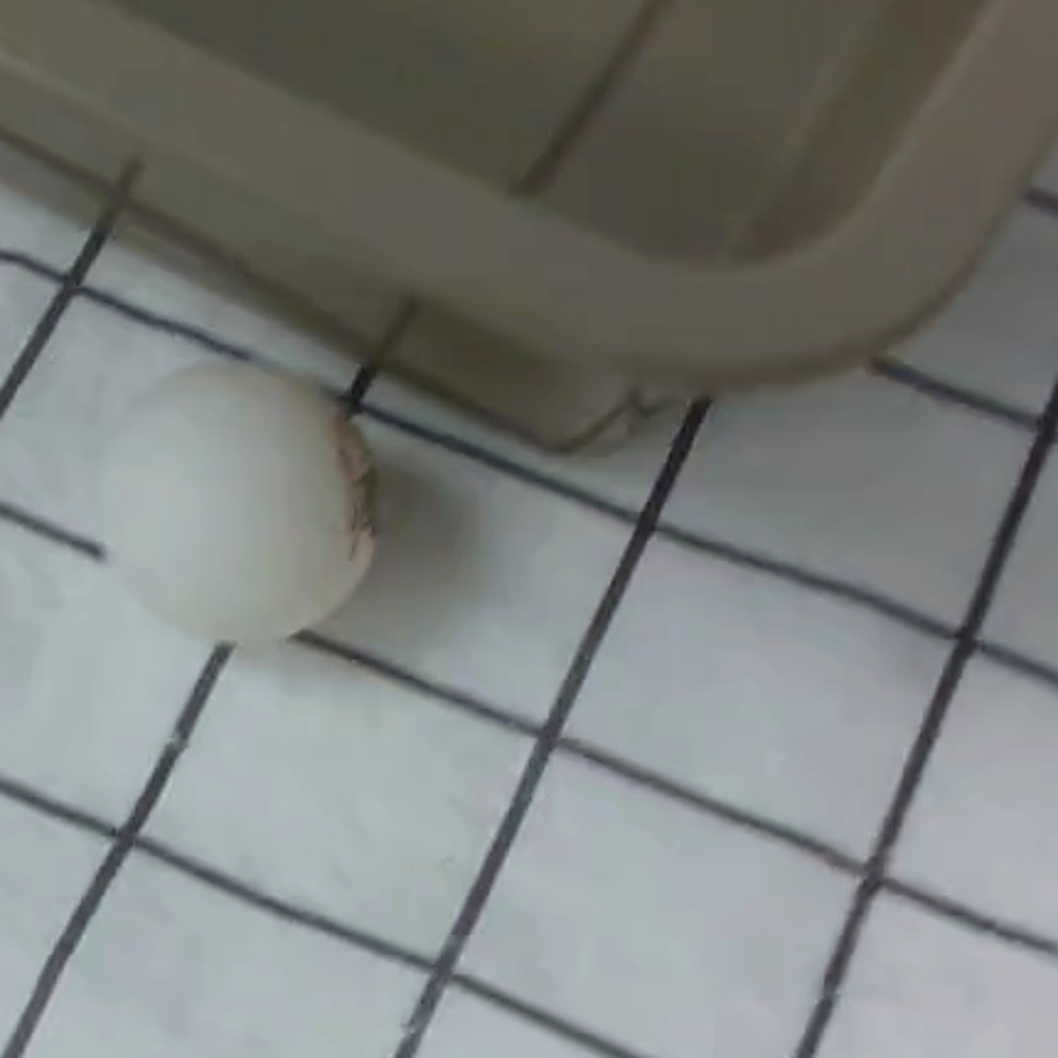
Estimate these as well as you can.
How wide is the plain white table tennis ball at pixel (237, 481), for grasping purposes? (in centimetres) 3.9 centimeters
